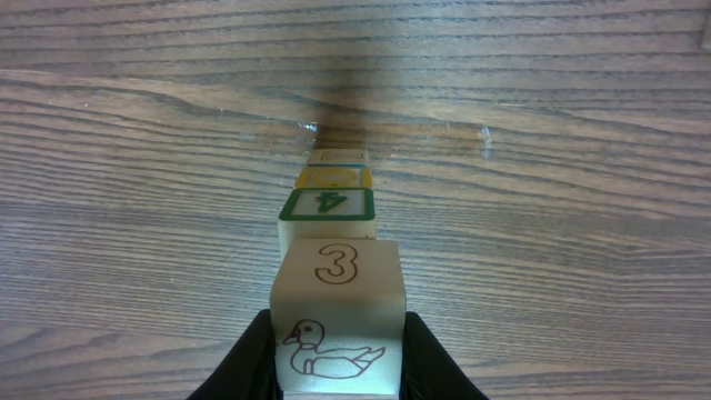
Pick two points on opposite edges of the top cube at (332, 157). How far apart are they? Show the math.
Actual size ≈ 2.8 cm
Endpoints: (309, 157), (368, 157)
Apparent size = 368 - 309 = 59 px
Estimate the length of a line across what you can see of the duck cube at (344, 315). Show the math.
Actual size ≈ 2.8 cm
Endpoints: (271, 314), (403, 317)
Apparent size = √((403 - 271)² + (317 - 314)²) = 132 px
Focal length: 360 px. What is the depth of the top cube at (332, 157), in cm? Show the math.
Distance from the camera = focal length × actual size / apparent size = 360 × 2.8 / 59 = 17.1 cm
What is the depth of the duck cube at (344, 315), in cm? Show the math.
Distance from the camera = focal length × actual size / apparent size = 360 × 2.8 / 132 = 7.6 cm
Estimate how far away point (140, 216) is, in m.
0.207
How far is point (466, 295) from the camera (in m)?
0.219
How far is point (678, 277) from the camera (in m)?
0.211
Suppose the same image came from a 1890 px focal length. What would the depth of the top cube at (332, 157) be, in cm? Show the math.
Distance from the camera = focal length × actual size / apparent size = 1890 × 2.8 / 59 = 89.7 cm
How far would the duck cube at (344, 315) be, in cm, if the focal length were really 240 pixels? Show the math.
Distance from the camera = focal length × actual size / apparent size = 240 × 2.8 / 132 = 5.1 cm
